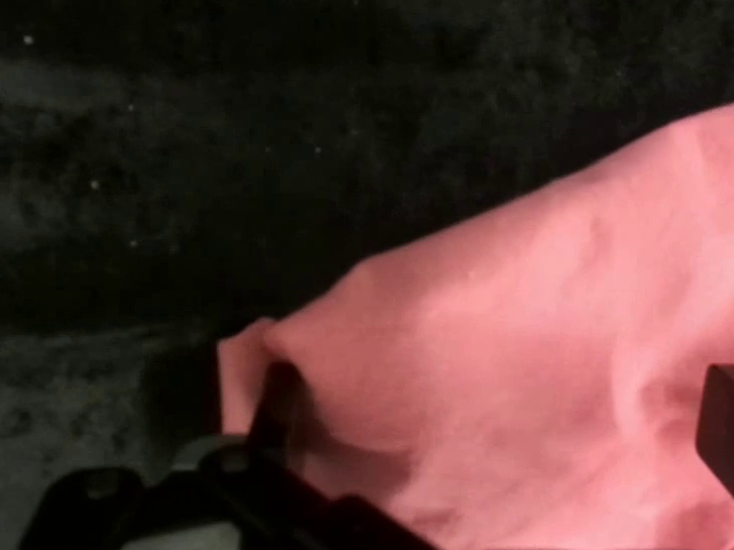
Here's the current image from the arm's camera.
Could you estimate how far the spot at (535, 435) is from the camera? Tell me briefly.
Estimated at 6.1 inches.
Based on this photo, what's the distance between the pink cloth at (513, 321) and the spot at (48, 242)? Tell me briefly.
Around 3.7 inches, point to point.
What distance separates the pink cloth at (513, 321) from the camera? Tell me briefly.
The depth is 5.8 inches.
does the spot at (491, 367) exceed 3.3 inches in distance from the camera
yes
